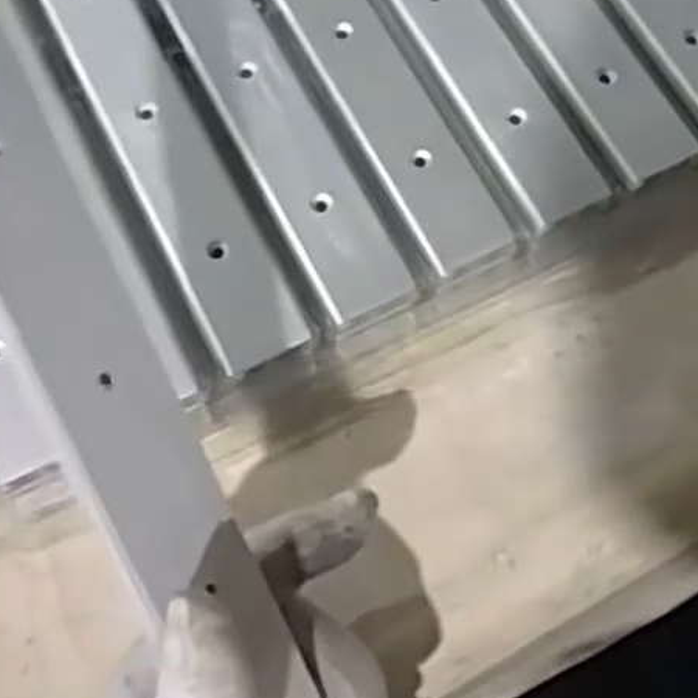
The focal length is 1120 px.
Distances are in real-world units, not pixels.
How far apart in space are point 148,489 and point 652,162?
0.706 feet

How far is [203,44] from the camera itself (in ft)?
1.316

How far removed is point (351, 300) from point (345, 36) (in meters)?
0.104

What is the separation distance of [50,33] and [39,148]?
151 millimetres

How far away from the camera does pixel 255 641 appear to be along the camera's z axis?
0.970ft

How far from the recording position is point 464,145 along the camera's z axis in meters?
0.392

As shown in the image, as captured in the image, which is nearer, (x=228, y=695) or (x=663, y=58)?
(x=228, y=695)

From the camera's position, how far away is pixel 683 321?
410 mm

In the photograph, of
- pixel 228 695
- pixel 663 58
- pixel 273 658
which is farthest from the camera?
pixel 663 58

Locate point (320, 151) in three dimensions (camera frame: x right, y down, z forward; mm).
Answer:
(-10, -69, 389)

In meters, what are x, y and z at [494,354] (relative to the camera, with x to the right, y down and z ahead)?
(0.052, 0.002, 0.403)

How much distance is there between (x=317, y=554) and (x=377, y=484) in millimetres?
70

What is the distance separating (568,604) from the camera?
15.31 inches

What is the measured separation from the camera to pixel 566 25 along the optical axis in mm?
409

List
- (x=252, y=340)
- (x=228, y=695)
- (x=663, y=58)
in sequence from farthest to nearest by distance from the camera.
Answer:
(x=663, y=58)
(x=252, y=340)
(x=228, y=695)

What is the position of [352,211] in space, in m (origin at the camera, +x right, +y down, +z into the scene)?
(0.001, -0.047, 0.382)

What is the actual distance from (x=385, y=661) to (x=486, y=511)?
0.189 ft

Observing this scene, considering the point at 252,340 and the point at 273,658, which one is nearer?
the point at 273,658

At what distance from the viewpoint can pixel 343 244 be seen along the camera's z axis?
379 millimetres

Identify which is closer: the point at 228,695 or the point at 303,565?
the point at 228,695

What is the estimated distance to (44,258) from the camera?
0.875 ft

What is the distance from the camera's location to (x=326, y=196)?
38.4 cm

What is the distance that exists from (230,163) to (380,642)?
0.546 feet
